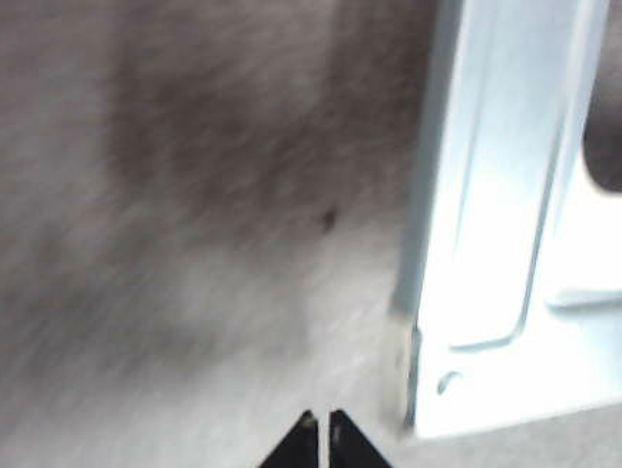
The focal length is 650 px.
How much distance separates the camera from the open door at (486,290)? Looks like 10.7 centimetres.
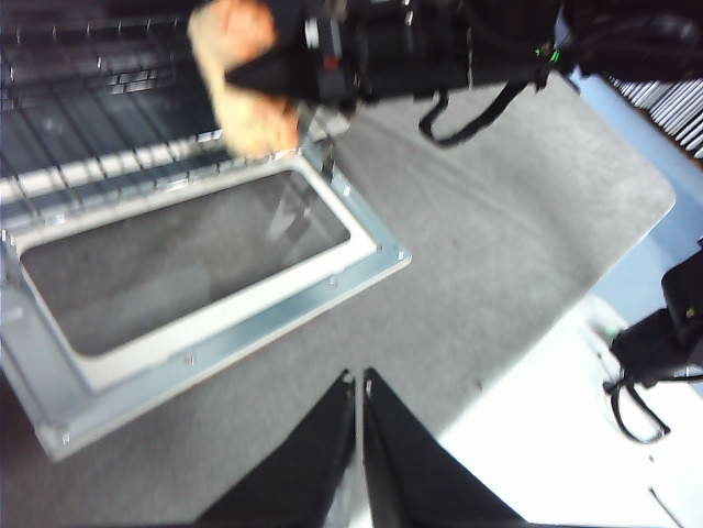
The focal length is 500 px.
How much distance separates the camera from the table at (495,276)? Looks like 53.1 centimetres.
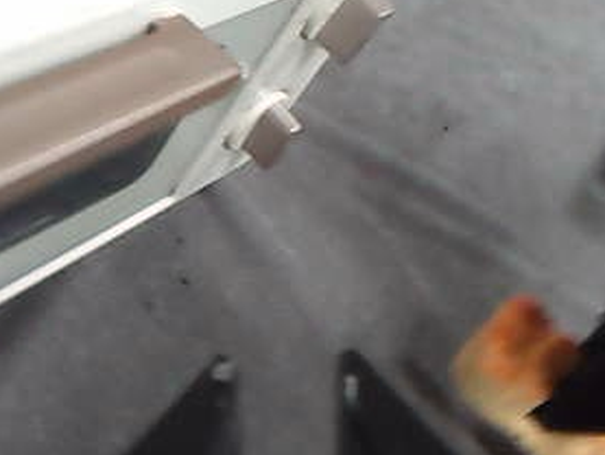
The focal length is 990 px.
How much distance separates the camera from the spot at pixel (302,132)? Looks like 58.2 centimetres.
